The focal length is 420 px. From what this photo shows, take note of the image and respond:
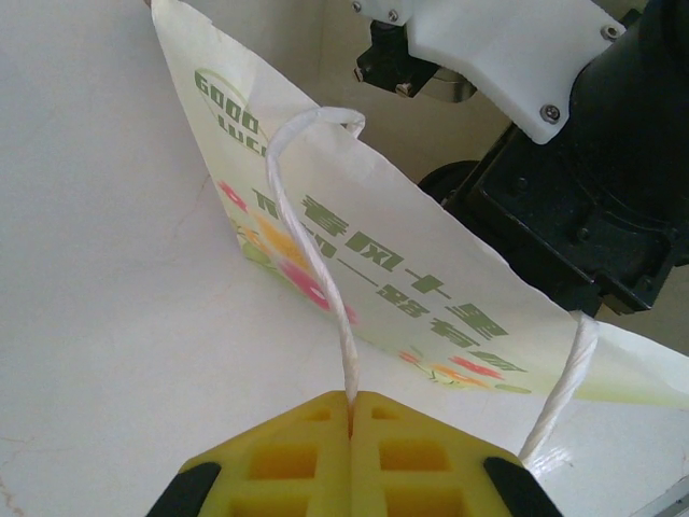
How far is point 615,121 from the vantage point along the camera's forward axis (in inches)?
4.26

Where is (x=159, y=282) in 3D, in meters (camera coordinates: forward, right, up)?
(0.350, -0.154, -0.021)

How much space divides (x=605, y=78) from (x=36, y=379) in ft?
1.287

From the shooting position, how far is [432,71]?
14.1 cm

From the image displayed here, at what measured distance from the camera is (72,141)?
37.6 centimetres

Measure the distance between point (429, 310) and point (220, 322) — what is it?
22.3 cm

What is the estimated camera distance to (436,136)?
0.343 meters

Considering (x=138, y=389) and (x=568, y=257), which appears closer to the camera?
(x=568, y=257)

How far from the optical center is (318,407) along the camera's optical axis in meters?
0.083

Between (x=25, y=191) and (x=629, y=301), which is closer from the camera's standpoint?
(x=629, y=301)

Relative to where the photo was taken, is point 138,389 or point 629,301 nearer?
point 629,301

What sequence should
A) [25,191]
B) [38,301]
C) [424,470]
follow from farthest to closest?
[25,191] > [38,301] > [424,470]

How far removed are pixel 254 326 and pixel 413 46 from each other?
26.8cm

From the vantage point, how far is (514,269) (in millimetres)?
137

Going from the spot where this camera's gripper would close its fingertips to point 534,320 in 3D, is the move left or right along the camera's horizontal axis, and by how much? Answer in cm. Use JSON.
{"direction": "right", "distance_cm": 5.7}

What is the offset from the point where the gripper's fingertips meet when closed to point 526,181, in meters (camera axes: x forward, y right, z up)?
(0.029, 0.051, 0.057)

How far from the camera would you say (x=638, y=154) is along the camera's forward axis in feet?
0.349

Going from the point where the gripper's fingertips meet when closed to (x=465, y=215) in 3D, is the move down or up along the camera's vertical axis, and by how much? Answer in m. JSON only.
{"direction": "up", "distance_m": 0.048}

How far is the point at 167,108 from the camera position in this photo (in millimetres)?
398

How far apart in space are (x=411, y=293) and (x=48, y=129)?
1.252 ft

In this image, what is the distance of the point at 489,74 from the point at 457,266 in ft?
0.189

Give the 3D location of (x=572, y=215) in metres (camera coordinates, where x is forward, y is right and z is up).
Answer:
(0.123, 0.066, 0.012)

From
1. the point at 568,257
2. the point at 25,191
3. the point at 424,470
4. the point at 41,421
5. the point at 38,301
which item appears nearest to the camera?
the point at 424,470

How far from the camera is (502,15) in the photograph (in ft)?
0.427

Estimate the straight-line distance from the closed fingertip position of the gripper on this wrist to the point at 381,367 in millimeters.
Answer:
267

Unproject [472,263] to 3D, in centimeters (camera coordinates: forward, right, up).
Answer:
(12.2, 3.7, -0.2)
